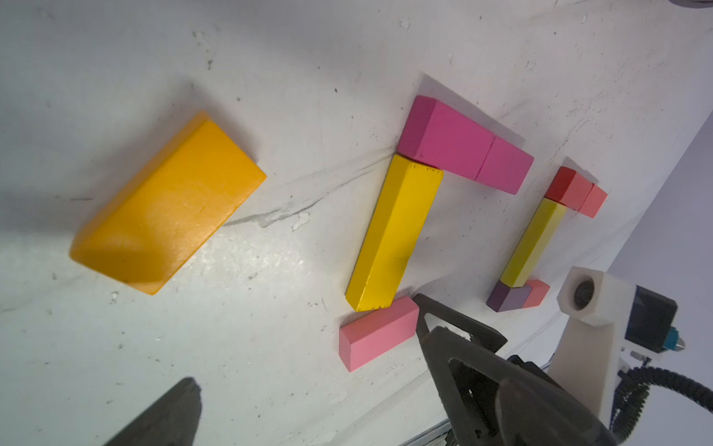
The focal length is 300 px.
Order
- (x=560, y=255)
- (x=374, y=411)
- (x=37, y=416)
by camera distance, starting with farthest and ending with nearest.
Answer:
1. (x=560, y=255)
2. (x=374, y=411)
3. (x=37, y=416)

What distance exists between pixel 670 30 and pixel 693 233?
43.9 centimetres

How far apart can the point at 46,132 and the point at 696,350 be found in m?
0.859

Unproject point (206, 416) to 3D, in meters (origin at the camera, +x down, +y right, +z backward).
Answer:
(0.103, -0.085, -0.168)

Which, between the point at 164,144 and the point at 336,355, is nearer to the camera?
the point at 164,144

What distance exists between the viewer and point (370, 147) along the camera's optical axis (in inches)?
5.98

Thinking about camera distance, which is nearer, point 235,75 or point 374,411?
point 235,75

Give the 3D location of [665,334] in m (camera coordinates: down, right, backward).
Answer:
(0.062, 0.185, -0.181)

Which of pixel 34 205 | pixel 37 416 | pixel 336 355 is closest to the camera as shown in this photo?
pixel 34 205

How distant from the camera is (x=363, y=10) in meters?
0.121

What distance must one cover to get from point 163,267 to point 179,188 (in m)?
0.029

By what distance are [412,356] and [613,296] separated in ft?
0.521

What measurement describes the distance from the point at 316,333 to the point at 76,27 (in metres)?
0.166

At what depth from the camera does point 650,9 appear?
0.811ft

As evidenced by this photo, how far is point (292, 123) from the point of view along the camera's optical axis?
125mm

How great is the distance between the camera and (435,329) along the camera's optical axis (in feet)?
0.545

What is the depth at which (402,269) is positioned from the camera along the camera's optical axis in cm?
18.6

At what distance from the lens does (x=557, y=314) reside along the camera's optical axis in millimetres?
518

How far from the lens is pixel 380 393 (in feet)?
0.899

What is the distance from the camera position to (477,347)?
0.534 ft

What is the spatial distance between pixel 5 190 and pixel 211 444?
16.4 cm

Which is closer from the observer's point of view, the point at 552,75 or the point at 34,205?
the point at 34,205

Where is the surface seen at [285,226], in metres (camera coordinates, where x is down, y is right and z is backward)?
(0.002, -0.034, -0.144)
